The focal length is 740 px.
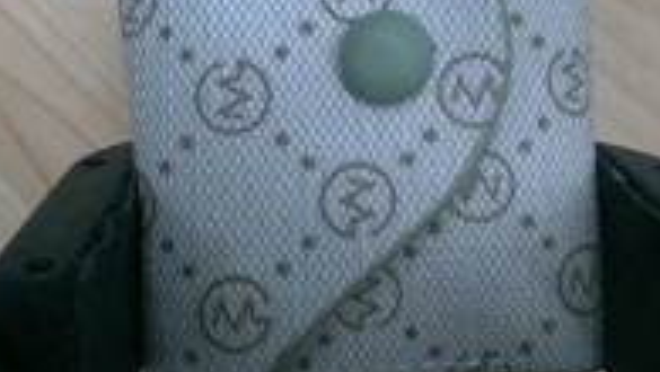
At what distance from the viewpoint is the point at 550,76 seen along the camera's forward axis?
8.6cm

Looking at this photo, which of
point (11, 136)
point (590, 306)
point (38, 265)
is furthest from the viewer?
point (11, 136)

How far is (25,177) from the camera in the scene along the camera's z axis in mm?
162

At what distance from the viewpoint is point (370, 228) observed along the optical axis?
84mm

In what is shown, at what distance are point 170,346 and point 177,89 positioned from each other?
0.099 feet

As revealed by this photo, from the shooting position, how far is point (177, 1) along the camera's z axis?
82 mm

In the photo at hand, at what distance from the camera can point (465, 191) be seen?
86 mm

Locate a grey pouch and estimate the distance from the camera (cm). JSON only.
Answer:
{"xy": [357, 79], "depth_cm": 8.2}

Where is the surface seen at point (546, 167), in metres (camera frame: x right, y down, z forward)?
(0.025, -0.002, 0.087)

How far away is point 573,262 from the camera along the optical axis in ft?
0.29

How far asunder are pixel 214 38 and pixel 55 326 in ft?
0.12

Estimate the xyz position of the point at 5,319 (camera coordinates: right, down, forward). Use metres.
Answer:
(-0.030, 0.012, 0.067)

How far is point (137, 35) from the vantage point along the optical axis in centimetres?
8.4

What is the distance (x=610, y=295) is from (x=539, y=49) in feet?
0.10

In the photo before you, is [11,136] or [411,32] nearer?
[411,32]

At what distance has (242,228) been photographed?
0.09 metres

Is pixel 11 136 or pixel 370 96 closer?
pixel 370 96
